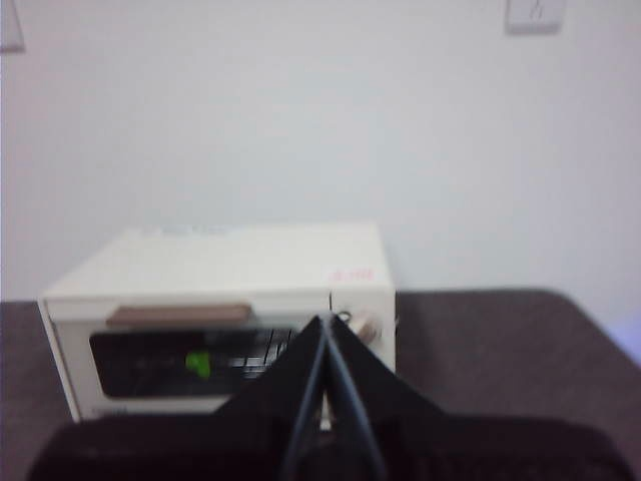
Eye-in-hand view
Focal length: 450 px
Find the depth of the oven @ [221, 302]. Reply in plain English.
17.8 inches, roughly.
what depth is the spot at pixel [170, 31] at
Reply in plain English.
Roughly 28.4 inches.
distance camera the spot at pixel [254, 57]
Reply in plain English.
That's 28.9 inches.
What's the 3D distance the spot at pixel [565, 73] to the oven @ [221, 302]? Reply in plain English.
I'd say 26.4 inches.
